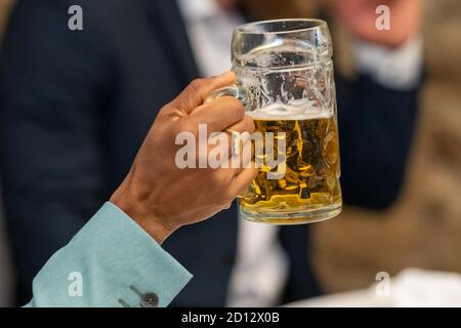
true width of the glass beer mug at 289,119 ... 9.8 centimeters.
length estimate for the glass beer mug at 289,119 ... 15.7 centimeters.
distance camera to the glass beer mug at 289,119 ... 113.9 centimeters.
